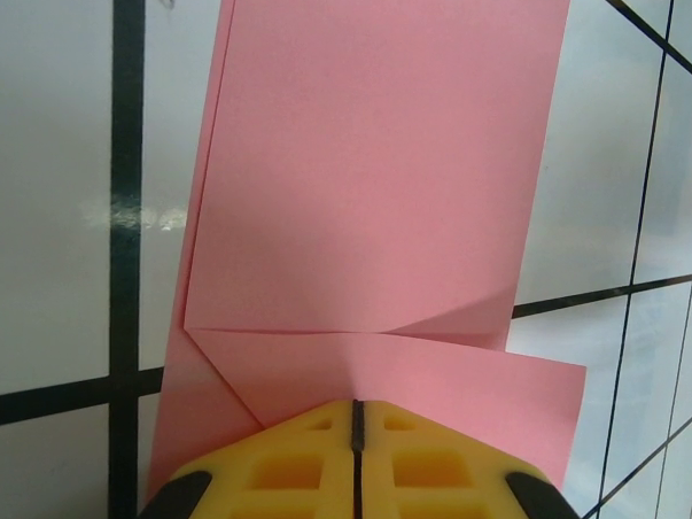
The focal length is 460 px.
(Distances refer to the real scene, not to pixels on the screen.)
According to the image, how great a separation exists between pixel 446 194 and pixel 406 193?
0.01 m

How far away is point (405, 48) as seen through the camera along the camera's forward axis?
0.09 meters

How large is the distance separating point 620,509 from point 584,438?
0.08 meters

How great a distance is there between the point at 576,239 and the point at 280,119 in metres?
0.12

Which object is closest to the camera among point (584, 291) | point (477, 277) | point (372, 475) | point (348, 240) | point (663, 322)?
point (372, 475)

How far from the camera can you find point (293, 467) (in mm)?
73

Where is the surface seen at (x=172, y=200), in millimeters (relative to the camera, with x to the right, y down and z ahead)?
(-25, -9, 66)

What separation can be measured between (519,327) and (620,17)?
111mm

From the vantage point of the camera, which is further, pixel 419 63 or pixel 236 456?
pixel 419 63

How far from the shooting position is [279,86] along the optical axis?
0.245ft

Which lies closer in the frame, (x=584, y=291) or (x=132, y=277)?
(x=132, y=277)

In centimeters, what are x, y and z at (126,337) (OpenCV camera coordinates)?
(-3.1, 1.1, 6.5)

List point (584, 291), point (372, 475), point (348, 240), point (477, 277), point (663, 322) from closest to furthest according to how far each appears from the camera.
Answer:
point (372, 475), point (348, 240), point (477, 277), point (584, 291), point (663, 322)

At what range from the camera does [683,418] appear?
0.943 feet

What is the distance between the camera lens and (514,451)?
0.14 meters

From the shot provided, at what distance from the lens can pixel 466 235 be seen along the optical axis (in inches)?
4.41

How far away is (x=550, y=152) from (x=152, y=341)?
0.12 metres

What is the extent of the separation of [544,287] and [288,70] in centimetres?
10.7

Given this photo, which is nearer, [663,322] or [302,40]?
[302,40]

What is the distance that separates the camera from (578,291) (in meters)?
0.16

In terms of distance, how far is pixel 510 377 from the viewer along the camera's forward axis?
130 mm

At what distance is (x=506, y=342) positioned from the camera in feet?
0.43

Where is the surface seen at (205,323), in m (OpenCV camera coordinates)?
(-0.022, 0.010, 0.072)
